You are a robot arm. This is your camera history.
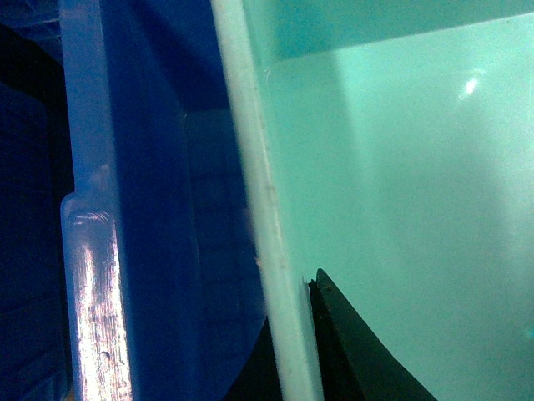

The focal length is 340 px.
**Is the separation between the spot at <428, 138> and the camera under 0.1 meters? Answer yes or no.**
no

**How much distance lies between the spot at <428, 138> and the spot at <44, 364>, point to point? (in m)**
around 0.451 meters

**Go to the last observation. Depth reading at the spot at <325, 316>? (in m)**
around 0.080 meters

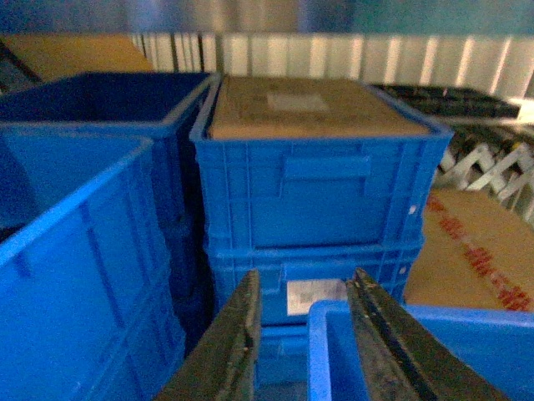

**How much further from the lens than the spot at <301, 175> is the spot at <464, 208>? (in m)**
around 0.446 meters

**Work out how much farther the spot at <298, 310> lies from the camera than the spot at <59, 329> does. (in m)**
around 0.274 meters

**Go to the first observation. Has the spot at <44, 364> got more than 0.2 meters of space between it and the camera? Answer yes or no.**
yes

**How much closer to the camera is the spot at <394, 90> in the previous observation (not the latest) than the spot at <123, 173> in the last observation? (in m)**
0.170 meters

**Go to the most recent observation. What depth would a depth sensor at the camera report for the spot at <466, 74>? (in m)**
around 1.396 meters

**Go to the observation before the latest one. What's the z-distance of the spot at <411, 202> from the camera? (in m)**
around 0.151 meters

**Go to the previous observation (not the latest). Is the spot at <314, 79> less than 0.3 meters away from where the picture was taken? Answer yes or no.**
yes

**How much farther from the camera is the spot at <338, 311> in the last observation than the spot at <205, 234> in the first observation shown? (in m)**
0.046 meters

